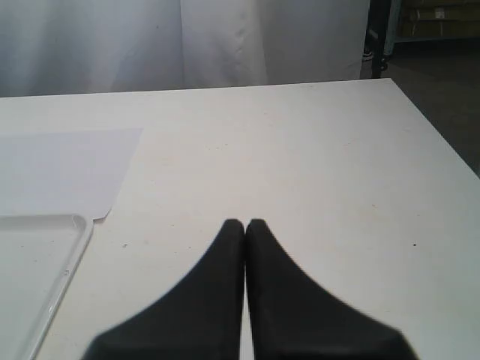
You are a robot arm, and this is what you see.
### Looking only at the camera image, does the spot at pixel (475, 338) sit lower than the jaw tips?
yes

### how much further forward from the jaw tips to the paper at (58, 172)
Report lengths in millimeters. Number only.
343

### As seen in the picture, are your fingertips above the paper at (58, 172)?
no

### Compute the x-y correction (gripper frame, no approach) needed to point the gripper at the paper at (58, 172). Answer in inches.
left: 9.0 and down: 4.0

